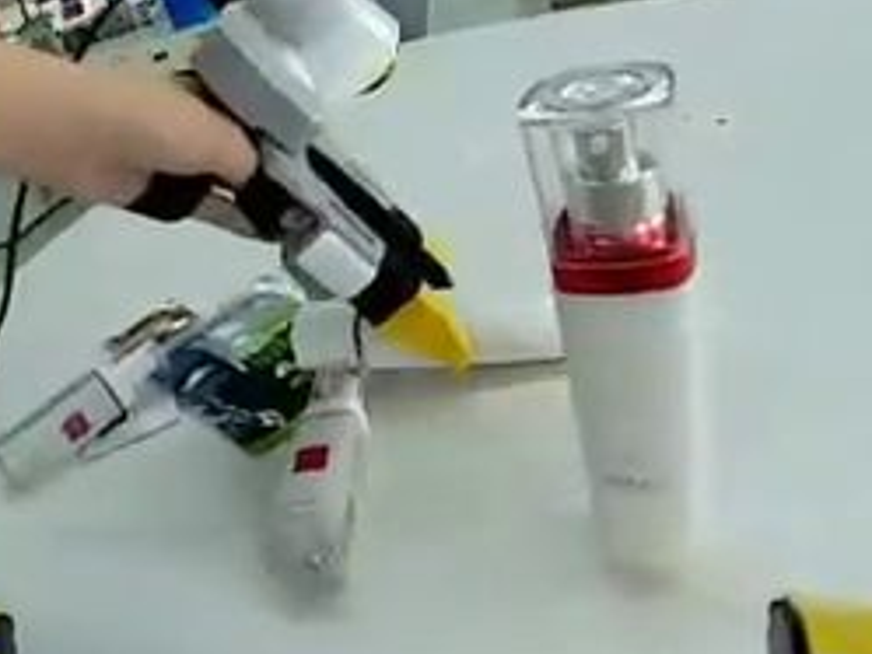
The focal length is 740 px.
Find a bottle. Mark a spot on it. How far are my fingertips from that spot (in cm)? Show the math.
Where the fingertips would meet: pixel (451, 593), depth ≈ 12.8 cm
Bottle: pixel (597, 120), depth ≈ 16.4 cm
Ahead = object depth - fingertip depth = 16.4 - 12.8 = 3.6 cm
Right of the fingertips ≈ 3.7 cm
Down from the fingertips ≈ -9.6 cm
Straight-line distance = √(ahead² + right² + down²) = √(3.6² + 3.7² + (-9.6)²) = 10.9 cm
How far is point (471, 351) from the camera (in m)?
0.36
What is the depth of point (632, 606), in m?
0.22
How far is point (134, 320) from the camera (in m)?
0.54
